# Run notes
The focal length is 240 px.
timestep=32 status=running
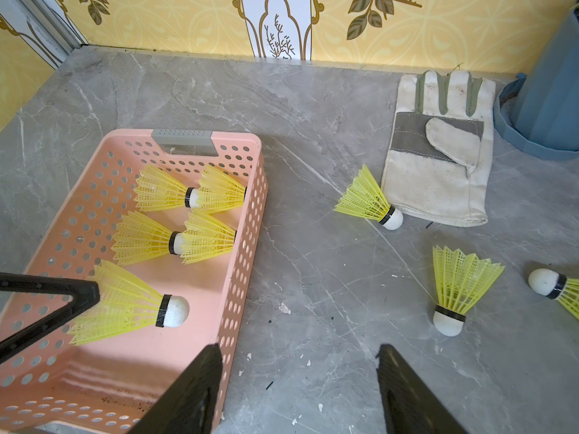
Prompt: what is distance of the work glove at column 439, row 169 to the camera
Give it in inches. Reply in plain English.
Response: Looks like 13.1 inches.

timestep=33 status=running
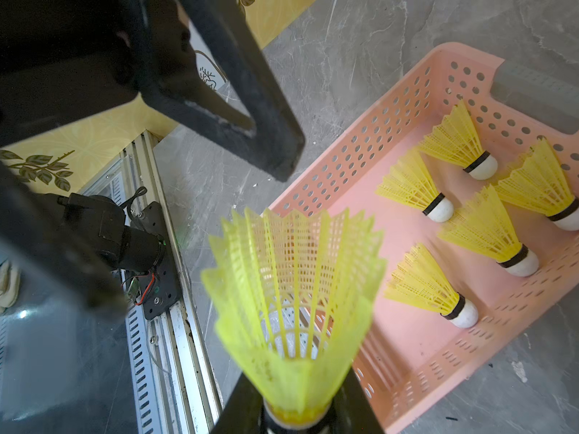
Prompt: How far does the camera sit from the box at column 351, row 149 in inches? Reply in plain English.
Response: Approximately 11.3 inches.

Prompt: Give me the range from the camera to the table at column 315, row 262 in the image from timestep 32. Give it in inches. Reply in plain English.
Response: Somewhere near 11.9 inches.

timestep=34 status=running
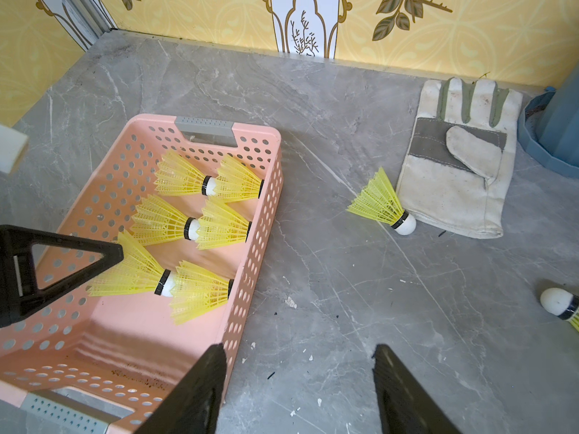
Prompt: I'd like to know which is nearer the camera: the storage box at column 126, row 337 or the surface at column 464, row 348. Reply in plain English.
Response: The surface at column 464, row 348.

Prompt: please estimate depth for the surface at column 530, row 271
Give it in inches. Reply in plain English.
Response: Depth: 10.8 inches.

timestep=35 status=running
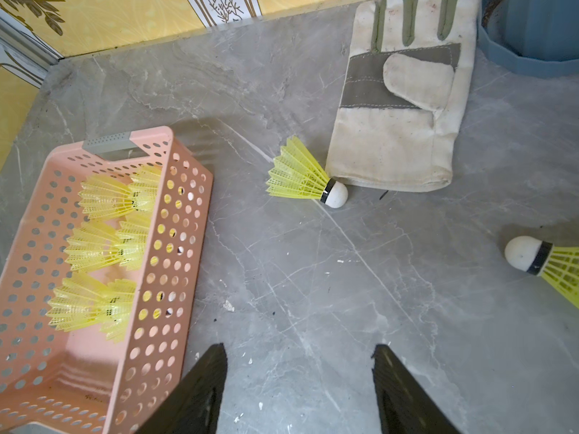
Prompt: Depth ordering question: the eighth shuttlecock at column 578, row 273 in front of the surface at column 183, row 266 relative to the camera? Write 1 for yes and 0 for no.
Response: 1

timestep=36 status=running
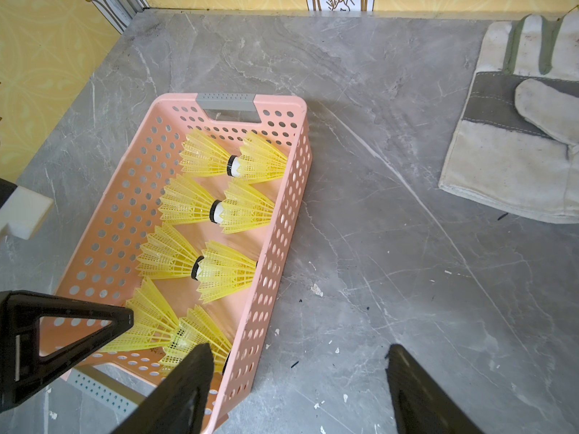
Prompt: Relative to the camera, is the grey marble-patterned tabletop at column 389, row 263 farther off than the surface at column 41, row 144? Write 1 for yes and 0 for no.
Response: 0

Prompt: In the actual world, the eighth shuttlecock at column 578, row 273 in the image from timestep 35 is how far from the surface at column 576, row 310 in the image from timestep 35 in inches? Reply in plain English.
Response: About 1.6 inches.

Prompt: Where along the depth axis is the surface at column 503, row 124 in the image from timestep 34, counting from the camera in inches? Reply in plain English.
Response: 14.1 inches or so.

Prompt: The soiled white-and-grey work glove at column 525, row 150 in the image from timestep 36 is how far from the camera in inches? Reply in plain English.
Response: About 10.2 inches.

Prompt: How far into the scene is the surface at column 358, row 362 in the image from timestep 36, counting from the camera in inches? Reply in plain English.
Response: Close to 9.2 inches.

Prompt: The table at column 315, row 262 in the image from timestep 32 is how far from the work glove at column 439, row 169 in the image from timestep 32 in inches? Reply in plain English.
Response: approx 8.3 inches

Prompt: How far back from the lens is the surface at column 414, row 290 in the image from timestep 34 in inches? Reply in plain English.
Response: 11.0 inches or so.

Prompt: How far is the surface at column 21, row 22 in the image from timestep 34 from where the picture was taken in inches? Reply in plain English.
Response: The surface at column 21, row 22 in the image from timestep 34 sits about 20.0 inches away.

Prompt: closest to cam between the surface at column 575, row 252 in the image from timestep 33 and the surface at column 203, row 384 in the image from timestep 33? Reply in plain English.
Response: The surface at column 575, row 252 in the image from timestep 33 is closer to the camera.

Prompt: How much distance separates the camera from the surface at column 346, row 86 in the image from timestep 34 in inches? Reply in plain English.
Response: That's 17.1 inches.

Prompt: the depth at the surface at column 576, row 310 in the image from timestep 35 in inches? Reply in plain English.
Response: 7.2 inches from the camera.

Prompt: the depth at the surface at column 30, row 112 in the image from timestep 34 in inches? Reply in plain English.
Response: The surface at column 30, row 112 in the image from timestep 34 sits about 19.5 inches away.

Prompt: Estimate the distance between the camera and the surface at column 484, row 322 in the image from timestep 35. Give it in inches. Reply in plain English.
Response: The surface at column 484, row 322 in the image from timestep 35 sits about 7.8 inches away.

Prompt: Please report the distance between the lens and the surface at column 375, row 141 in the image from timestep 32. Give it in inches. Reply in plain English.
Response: 14.6 inches from the camera.

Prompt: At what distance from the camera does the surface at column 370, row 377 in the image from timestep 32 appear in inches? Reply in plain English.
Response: 9.7 inches or so.

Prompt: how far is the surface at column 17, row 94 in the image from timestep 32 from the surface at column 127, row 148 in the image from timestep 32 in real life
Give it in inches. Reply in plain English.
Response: Estimated: 18.0 inches.

